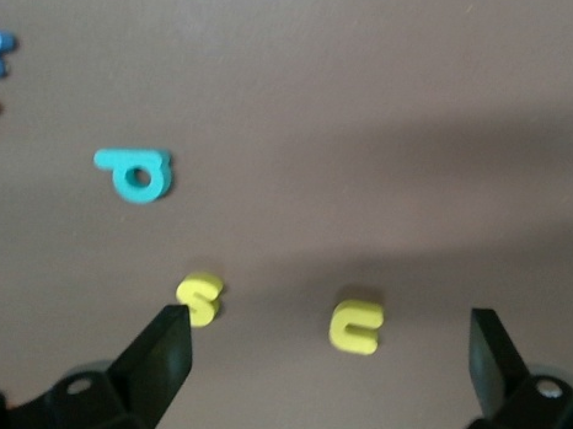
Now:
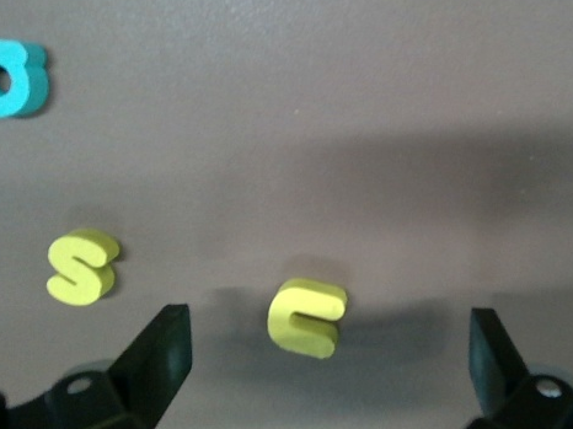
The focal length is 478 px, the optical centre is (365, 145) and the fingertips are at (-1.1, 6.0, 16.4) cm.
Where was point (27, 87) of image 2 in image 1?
[162, 181]
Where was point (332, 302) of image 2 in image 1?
[374, 316]
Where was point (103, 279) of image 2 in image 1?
[214, 307]
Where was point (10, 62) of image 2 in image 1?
[151, 165]
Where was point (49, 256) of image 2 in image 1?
[177, 294]
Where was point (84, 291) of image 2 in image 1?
[201, 316]
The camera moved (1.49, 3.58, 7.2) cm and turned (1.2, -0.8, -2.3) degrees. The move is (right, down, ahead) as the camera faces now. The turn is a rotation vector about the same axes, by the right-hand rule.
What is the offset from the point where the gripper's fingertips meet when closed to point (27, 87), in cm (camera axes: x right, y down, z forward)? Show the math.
Match in image 1: (162, 181)
Lens distortion: small
With the camera's turn undone = (162, 181) rotated by (-1.2, 0.8, 2.3) degrees = (168, 183)
Parallax in x = 168 - 27 = 141 px
Pixels from centre = 168 - 365 = -197 px
Depth = (focal length × move right - pixels from centre × move ahead) / parallax = (478 × 1.49 - (-197) × 7.2) / 141 = (712.22 - (-1418.4)) / 141 = 2130.62 / 141 = 15.1 cm
Right of the camera = (x - centre x) × depth / focal length = (27 - 365) × 15.1 / 478 = -10.7 cm
Down from the camera = (y - centre y) × depth / focal length = (87 - 145) × 15.1 / 478 = -1.8 cm
From the fingertips = (right, down, depth) - fingertips = (-10.7, -1.8, 15.1) - (-1.1, 6.0, 16.4) = (-9.6, -7.8, -1.3) cm
Between the fingers? no
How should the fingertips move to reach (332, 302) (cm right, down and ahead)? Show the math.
Match in image 1: (374, 316)
Lens distortion: small
With the camera's turn undone = (374, 316) rotated by (-1.2, 0.8, 2.3) degrees = (374, 328)
Parallax in x = 374 - 332 = 42 px
Pixels from centre = 374 - 365 = 9 px
Depth = (focal length × move right - pixels from centre × move ahead) / parallax = (478 × 1.49 - 9 × 7.2) / 42 = (712.22 - 64.8) / 42 = 647.42 / 42 = 15.4 cm
Right of the camera = (x - centre x) × depth / focal length = (332 - 365) × 15.4 / 478 = -1.1 cm
Down from the camera = (y - centre y) × depth / focal length = (302 - 145) × 15.4 / 478 = 5.1 cm
From the fingertips = (right, down, depth) - fingertips = (-1.1, 5.1, 15.4) - (-1.1, 6.0, 16.4) = (0.0, -0.9, -1.0) cm
Between the fingers? yes
